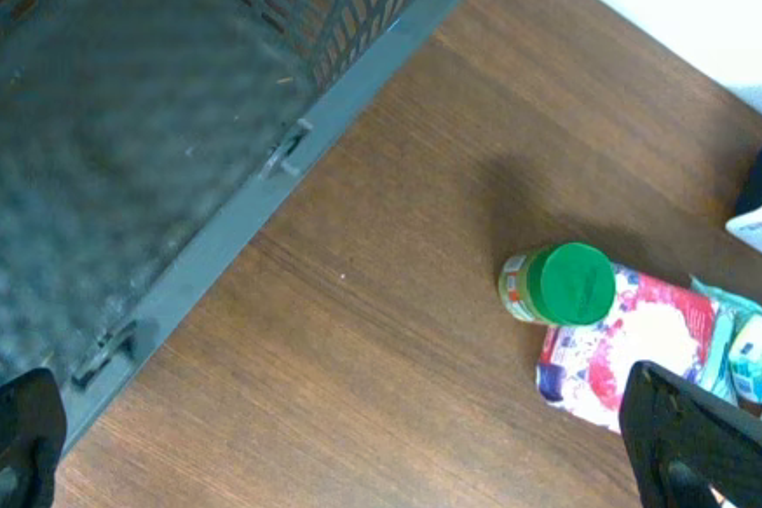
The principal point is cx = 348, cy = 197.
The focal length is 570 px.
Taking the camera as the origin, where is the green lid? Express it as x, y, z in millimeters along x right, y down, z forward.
179, 67, 449
